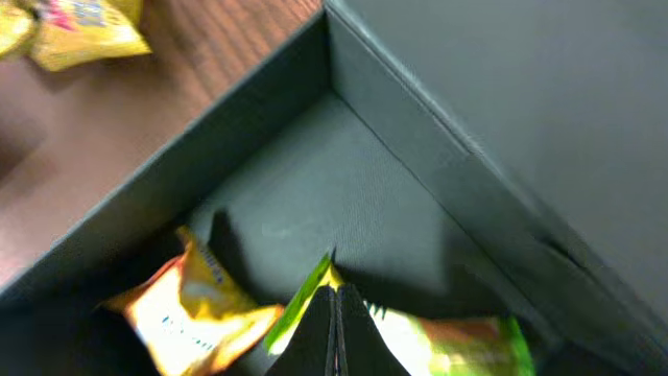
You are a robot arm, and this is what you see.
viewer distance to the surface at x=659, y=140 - 12.0 cm
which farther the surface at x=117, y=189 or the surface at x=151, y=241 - the surface at x=151, y=241
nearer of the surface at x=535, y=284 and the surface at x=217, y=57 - the surface at x=535, y=284
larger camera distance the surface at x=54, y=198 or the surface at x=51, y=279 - the surface at x=54, y=198
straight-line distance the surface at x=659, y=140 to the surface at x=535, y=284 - 7.7 cm
